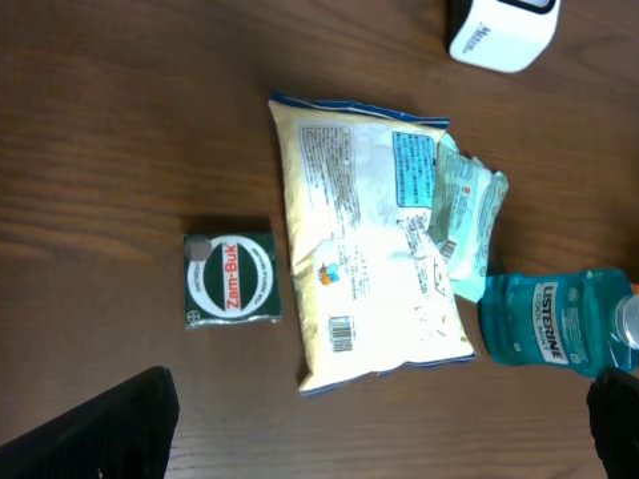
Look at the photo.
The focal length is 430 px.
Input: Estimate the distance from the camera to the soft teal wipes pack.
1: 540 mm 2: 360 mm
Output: 2
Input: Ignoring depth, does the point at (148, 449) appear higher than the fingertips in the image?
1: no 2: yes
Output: 1
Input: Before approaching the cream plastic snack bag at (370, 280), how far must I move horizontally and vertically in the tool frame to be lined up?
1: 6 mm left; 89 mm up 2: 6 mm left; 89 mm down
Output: 2
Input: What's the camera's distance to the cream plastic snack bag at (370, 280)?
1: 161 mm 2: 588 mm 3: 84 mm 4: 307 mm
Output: 4
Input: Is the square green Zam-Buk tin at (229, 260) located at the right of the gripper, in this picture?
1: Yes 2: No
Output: 2
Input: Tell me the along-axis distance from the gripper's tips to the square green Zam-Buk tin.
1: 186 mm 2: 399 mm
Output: 1
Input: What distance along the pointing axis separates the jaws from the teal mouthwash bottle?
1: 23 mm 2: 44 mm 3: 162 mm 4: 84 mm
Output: 3
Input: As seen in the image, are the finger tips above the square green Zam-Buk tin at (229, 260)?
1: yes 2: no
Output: 2
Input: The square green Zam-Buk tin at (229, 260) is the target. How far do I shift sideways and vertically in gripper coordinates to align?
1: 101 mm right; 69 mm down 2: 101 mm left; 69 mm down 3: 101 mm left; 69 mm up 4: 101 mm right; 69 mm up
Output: 2
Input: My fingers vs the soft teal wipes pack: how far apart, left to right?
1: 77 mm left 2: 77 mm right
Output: 2
